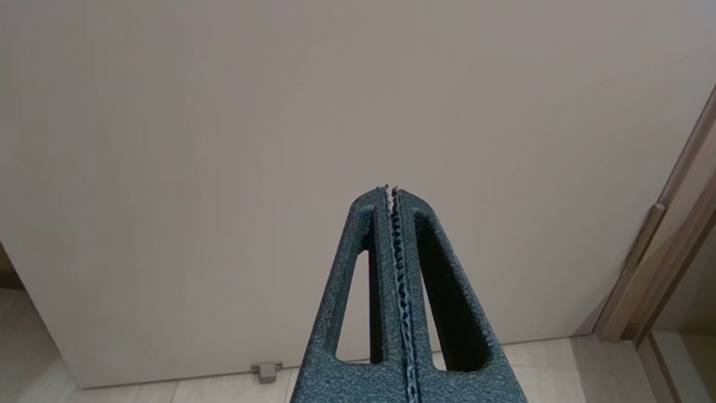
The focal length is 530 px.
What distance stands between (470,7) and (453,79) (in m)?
0.076

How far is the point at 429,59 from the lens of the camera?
56.1 centimetres

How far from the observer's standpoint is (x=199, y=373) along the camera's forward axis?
0.828 metres

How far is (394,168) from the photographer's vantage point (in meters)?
0.640

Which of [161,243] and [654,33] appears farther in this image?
[161,243]

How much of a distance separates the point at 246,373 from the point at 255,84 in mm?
511

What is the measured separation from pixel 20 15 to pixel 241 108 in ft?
0.716

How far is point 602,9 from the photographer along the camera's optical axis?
55.5 centimetres

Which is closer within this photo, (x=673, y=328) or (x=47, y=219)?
(x=47, y=219)

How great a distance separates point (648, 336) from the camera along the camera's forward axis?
86.4 cm

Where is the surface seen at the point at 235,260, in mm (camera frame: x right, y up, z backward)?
(-163, -79, -691)

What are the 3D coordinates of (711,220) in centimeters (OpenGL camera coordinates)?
(48.5, -2.7, -72.6)

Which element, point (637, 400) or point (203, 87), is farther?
point (637, 400)

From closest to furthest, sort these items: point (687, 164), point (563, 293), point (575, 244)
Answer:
1. point (687, 164)
2. point (575, 244)
3. point (563, 293)

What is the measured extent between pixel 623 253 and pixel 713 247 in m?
0.115

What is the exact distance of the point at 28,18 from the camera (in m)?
0.481

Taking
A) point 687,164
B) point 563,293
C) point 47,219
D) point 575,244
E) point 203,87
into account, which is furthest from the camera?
point 563,293

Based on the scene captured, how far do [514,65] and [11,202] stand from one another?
22.98 inches

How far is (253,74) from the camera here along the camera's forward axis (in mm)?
544

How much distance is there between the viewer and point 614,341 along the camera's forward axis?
912mm

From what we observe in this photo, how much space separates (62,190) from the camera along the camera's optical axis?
0.584 metres

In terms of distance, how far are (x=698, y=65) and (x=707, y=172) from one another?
16.1 cm

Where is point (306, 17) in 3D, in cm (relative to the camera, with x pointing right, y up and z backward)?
(-5.0, 17.8, -51.9)
